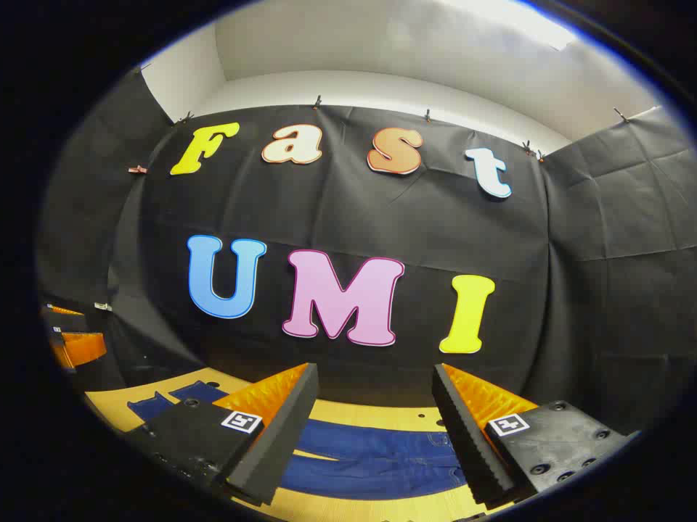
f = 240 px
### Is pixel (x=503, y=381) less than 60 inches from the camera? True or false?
True

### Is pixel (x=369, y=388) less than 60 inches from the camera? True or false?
True

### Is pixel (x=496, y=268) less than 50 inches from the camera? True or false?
True

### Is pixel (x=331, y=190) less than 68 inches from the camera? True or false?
True

